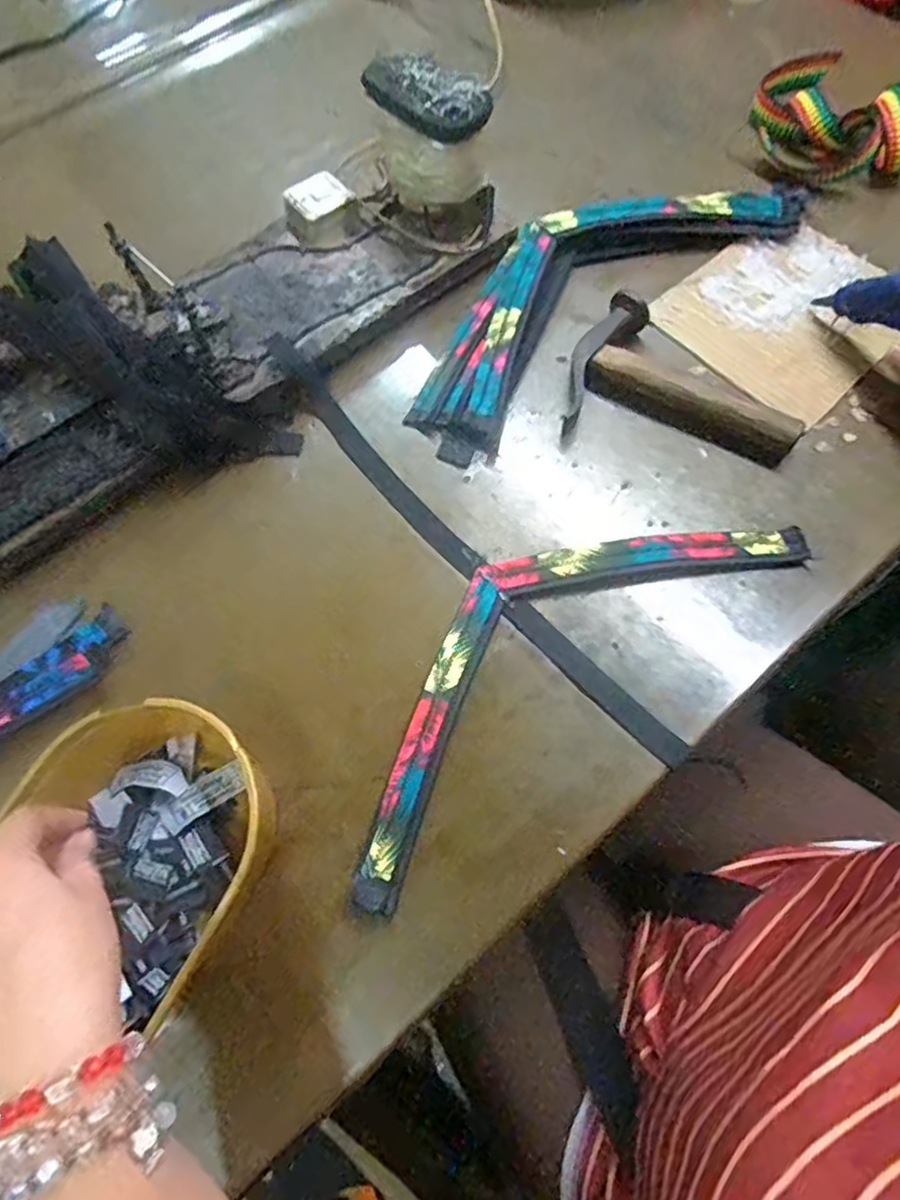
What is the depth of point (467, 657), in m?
0.403
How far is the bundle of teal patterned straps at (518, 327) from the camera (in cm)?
52.5
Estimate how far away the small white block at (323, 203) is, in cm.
53.5
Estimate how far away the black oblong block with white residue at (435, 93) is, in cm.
46.4
